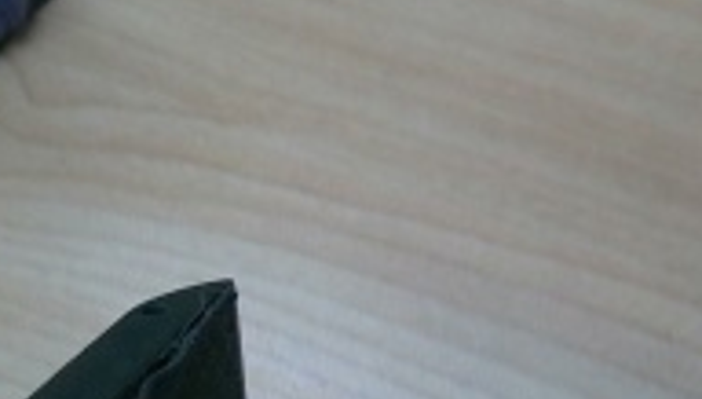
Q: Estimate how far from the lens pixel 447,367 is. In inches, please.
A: Pixel 447,367 sits about 6.0 in away.
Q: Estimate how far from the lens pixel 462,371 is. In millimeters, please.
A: Roughly 151 mm.
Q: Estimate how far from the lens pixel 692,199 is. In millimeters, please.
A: The camera is 159 mm from pixel 692,199.
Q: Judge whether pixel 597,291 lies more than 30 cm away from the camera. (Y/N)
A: N.
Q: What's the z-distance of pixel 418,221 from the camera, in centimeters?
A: It's roughly 17.4 cm from the lens.
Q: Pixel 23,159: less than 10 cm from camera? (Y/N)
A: N.
